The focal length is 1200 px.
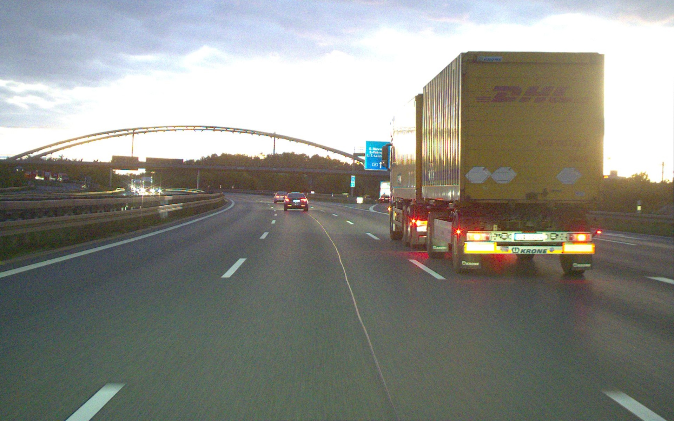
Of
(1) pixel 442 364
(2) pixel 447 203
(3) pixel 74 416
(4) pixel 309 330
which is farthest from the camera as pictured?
(2) pixel 447 203

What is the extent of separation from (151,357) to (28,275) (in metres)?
10.1

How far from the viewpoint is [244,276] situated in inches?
805

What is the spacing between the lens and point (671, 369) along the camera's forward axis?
10147 mm

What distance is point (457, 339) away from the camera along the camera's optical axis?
12253 mm

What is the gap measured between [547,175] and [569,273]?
8.25ft

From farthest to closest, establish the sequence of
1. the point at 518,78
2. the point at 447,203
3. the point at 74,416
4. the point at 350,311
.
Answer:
1. the point at 447,203
2. the point at 518,78
3. the point at 350,311
4. the point at 74,416

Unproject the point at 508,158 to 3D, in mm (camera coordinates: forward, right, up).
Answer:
(20031, 2893, 792)

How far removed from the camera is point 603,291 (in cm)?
1809

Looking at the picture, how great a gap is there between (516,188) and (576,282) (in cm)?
186

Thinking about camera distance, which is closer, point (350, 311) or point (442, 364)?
point (442, 364)

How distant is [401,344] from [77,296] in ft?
20.7

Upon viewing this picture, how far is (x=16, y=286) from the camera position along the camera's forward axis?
710 inches

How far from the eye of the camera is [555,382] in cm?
950

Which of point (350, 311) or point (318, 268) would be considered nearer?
point (350, 311)

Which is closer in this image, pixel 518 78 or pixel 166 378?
pixel 166 378

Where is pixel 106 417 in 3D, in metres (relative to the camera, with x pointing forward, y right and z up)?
(7.93, -1.51, -1.38)

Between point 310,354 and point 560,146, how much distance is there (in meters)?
10.1

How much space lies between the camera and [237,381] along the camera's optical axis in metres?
9.44

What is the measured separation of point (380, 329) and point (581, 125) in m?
8.39

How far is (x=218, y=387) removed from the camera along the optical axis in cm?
919

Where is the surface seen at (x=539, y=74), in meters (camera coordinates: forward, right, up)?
(20.01, 3.40, 2.17)

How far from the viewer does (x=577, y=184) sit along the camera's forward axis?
20062 millimetres
